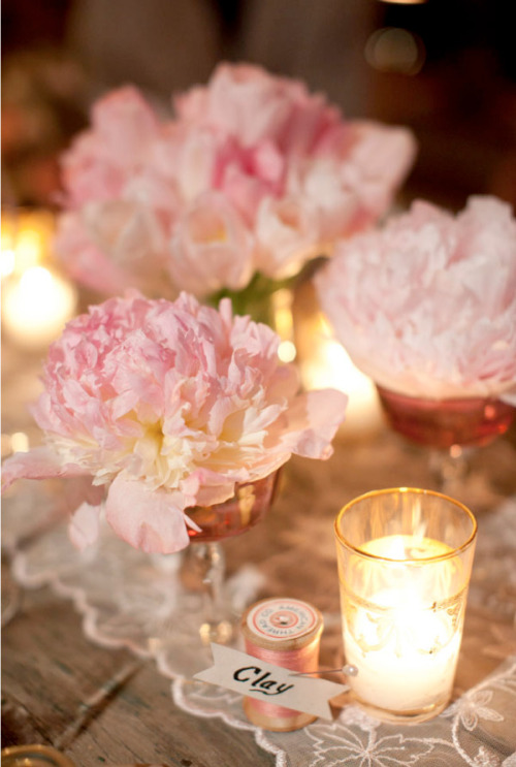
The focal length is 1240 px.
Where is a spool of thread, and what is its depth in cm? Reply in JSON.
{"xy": [283, 649], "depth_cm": 46.1}
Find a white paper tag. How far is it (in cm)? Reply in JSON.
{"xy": [269, 682], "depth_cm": 46.3}
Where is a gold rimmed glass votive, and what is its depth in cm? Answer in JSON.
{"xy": [404, 597], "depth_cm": 46.6}
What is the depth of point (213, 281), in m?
0.568
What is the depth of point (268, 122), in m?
0.575
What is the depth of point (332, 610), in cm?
55.1
